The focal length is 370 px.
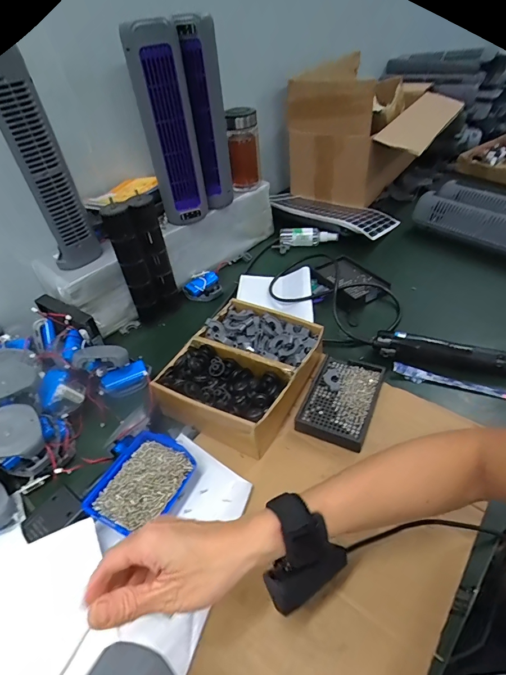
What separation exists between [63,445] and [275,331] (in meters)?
0.332

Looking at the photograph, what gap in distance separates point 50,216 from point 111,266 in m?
0.119

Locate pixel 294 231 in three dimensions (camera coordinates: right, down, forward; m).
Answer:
(0.096, -0.247, 0.871)

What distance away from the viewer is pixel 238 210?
0.814m

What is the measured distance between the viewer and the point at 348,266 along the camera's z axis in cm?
77.8

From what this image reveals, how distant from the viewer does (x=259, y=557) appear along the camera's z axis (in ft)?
0.924

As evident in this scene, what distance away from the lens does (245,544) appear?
0.928ft

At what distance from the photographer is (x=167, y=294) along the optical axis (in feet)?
2.290

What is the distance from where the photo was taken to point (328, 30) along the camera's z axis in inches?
43.87

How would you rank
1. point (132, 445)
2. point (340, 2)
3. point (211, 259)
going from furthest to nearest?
point (340, 2)
point (211, 259)
point (132, 445)

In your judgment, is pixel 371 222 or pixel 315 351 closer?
pixel 315 351

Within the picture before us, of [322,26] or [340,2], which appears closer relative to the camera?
[340,2]

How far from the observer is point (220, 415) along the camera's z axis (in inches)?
18.09

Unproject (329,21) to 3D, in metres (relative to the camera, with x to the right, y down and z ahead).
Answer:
(0.219, -0.907, 1.072)

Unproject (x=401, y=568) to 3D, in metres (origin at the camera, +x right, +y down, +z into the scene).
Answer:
(0.147, 0.229, 0.371)

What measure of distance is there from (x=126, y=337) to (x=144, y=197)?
251 millimetres

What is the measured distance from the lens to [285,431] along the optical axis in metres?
0.509

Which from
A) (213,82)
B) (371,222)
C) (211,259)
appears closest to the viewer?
(213,82)

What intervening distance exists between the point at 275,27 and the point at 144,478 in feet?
4.838

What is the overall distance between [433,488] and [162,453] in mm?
298

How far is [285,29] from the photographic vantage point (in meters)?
1.233

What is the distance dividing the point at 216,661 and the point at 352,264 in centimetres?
67.2

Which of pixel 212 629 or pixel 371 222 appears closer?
pixel 212 629
